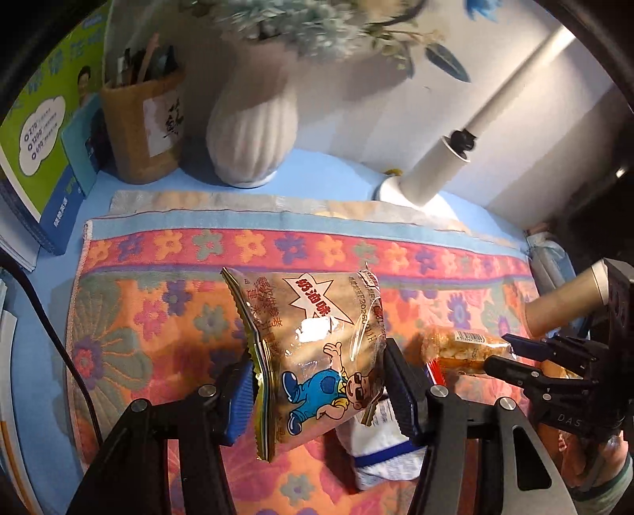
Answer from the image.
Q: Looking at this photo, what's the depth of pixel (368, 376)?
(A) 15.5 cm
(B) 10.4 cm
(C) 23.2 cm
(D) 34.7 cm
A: B
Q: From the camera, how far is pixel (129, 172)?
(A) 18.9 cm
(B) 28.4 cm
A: A
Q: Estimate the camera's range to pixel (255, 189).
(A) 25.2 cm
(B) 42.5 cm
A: A
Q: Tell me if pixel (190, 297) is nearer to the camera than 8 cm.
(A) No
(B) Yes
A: A
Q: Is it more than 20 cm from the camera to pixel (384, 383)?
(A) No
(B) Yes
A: A
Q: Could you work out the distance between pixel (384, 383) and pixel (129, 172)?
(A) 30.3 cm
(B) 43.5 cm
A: A
